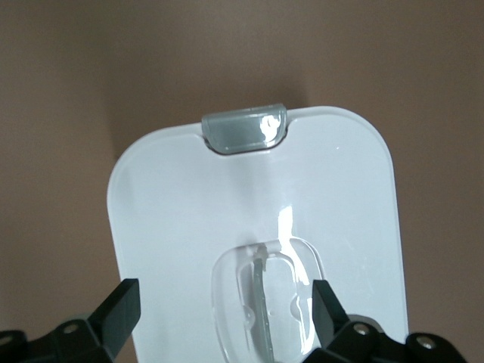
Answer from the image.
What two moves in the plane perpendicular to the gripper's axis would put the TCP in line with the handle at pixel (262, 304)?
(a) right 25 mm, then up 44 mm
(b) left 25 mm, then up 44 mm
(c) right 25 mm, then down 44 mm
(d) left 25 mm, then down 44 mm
c
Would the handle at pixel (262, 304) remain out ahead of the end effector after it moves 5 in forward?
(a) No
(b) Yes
a
